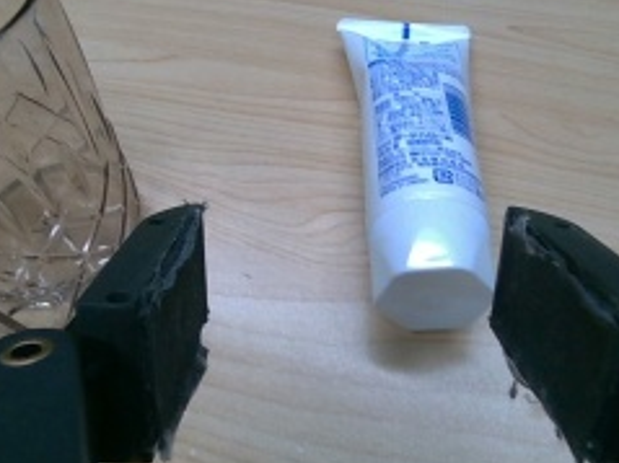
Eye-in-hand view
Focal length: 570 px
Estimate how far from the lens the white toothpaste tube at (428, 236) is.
16.2 cm.
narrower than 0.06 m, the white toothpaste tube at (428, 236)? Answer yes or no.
Yes.
